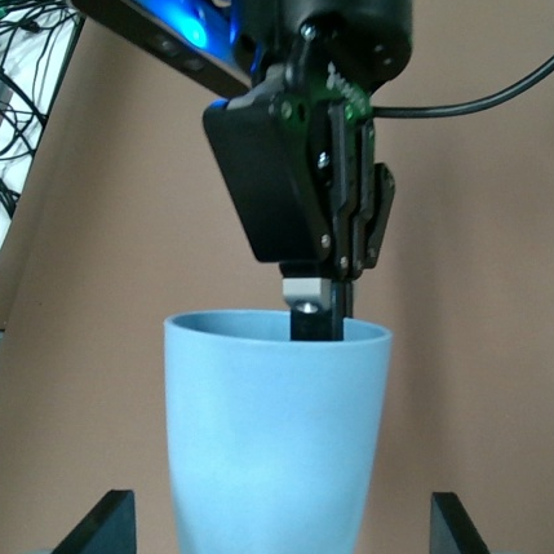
- I want to know how far the cup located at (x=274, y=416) is from the camera.
(A) 4 in
(B) 8 in
(C) 14 in
- B
- End effector frame, image vertical: up or down toward the cup?
(A) down
(B) up
- B
